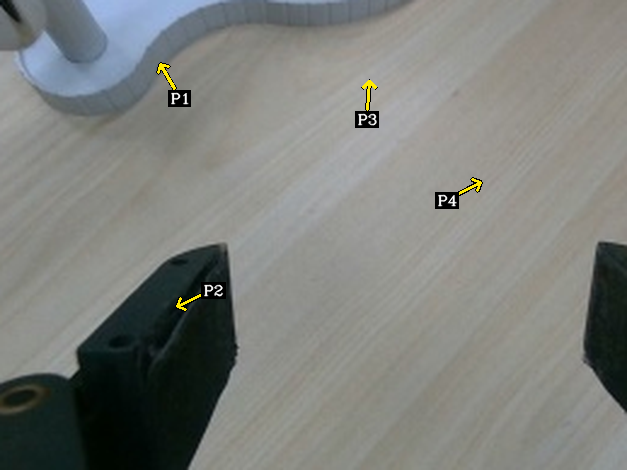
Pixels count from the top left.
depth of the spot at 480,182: 23cm
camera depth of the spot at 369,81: 25cm
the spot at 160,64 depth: 26cm
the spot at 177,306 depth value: 8cm
